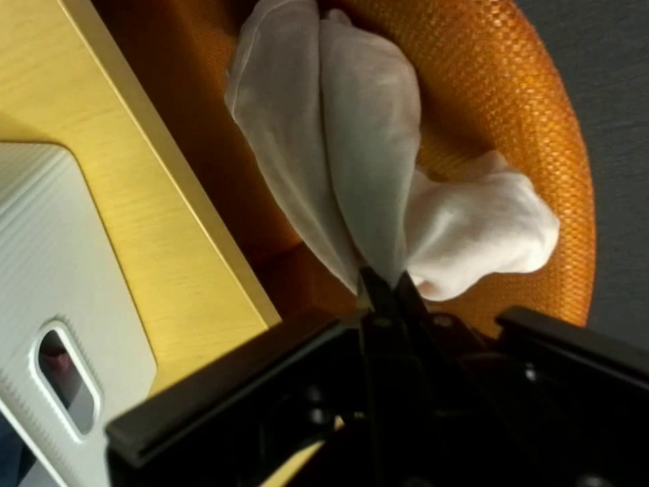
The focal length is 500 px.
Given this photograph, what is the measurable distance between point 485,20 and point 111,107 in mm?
235

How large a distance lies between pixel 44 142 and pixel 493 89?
301mm

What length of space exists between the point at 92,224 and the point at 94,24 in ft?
0.47

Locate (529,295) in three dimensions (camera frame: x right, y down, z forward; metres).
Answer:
(0.129, 0.033, 0.321)

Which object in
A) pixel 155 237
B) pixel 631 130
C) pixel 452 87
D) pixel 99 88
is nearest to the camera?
pixel 452 87

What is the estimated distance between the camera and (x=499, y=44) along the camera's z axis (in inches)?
9.19

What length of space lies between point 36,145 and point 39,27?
0.08 meters

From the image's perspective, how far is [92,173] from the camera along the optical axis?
36.1 centimetres

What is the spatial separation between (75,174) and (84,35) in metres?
0.10

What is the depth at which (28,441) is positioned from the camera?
299 mm

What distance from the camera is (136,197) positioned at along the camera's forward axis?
0.37 metres

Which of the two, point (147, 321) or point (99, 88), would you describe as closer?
point (99, 88)

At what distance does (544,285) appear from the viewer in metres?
0.31

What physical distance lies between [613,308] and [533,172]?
1.03 metres

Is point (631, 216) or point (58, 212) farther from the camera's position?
point (631, 216)

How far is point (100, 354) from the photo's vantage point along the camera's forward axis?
0.38 metres

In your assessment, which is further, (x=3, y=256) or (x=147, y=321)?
(x=147, y=321)

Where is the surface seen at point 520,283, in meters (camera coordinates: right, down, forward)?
(0.123, 0.025, 0.319)

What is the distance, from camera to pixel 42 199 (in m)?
0.31

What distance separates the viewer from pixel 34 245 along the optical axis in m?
0.30

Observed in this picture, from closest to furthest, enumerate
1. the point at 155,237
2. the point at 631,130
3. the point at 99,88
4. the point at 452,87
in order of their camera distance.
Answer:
1. the point at 452,87
2. the point at 99,88
3. the point at 155,237
4. the point at 631,130

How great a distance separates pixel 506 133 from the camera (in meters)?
0.26

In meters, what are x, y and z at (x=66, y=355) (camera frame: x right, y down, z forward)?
(-0.194, 0.084, 0.365)
